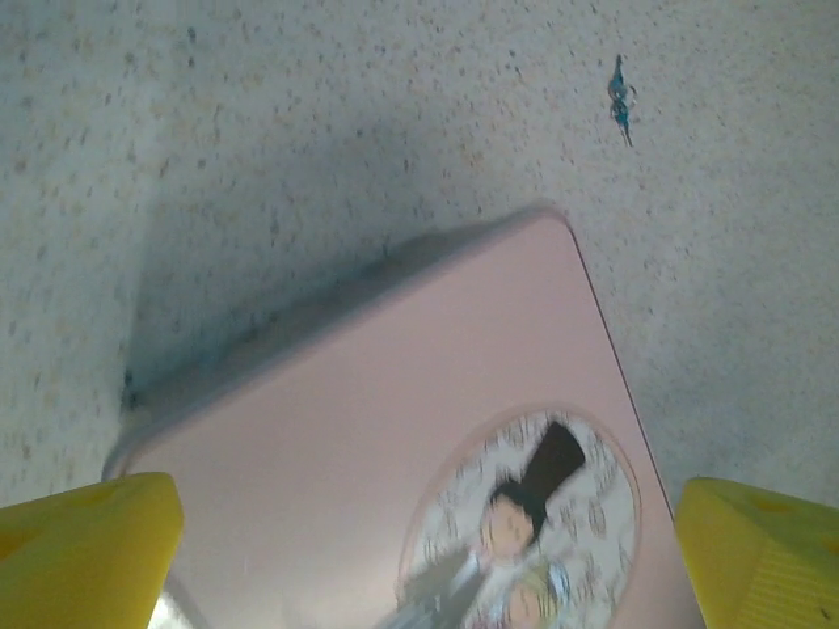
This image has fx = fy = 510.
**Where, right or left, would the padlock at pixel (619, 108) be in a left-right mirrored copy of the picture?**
Left.

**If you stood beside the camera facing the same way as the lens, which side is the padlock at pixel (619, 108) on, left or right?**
Right.

